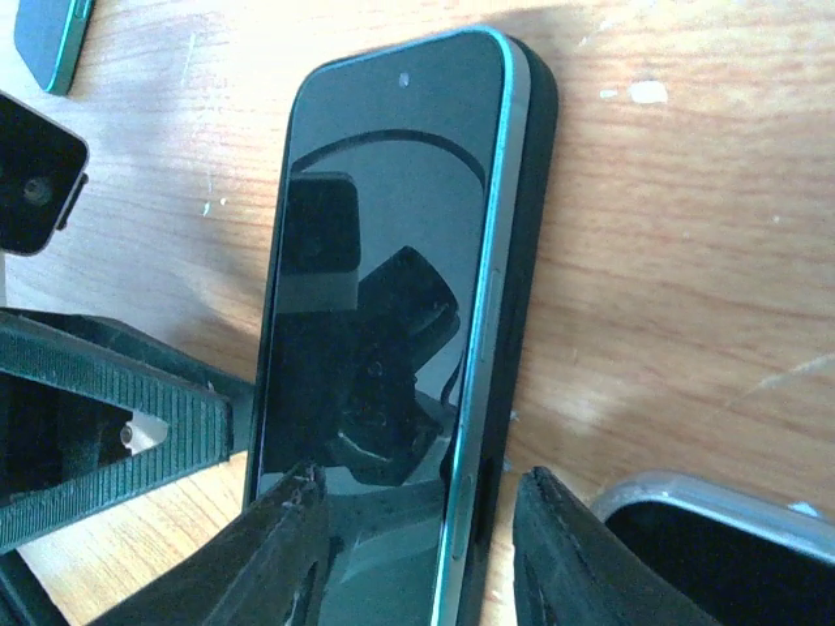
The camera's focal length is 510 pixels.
Is the teal-edged phone at (x=50, y=26) still farther away than 35 centimetres along the line the tool tip is pointing?
a) Yes
b) No
b) No
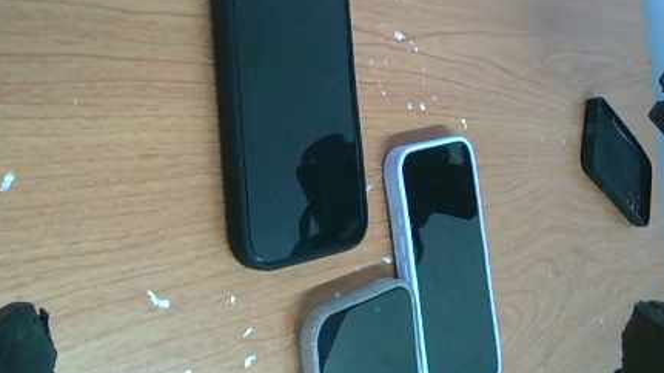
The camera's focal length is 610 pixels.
Is the silver-rimmed phone at (x=359, y=352) still farther away than 34 centimetres along the line the tool tip is pointing?
a) No
b) Yes
a) No
